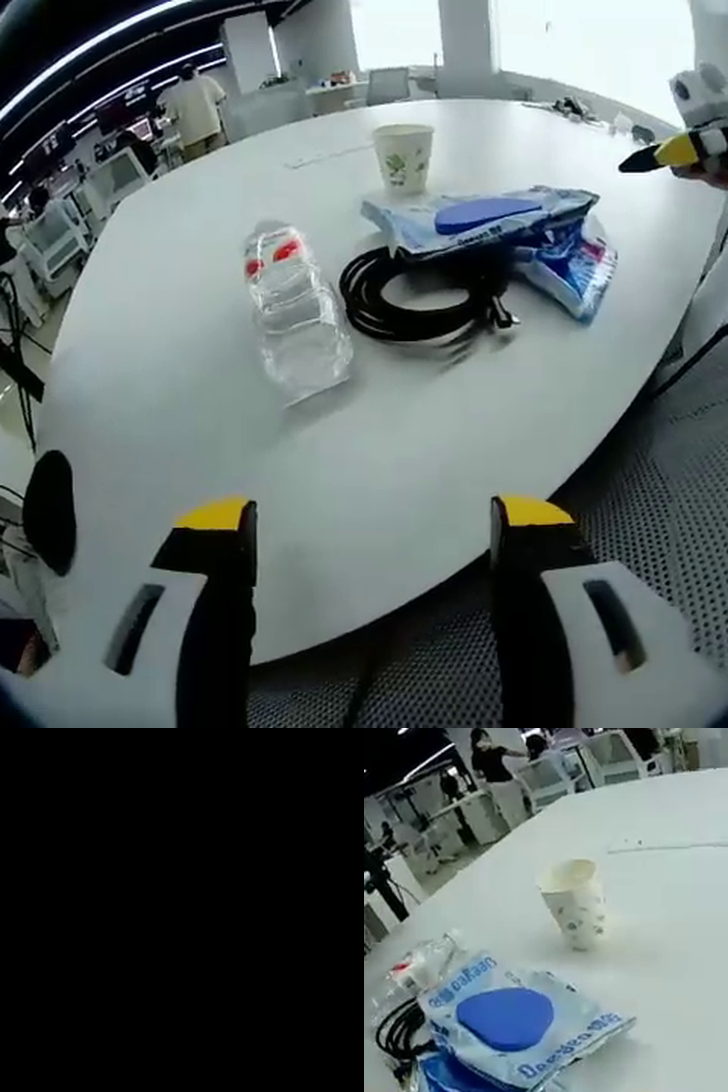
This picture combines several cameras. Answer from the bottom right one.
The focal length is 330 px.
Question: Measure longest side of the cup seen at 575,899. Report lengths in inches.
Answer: 4.0

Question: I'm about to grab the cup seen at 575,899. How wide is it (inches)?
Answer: 2.2

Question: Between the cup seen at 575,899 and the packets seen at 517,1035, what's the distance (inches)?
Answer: 5.6

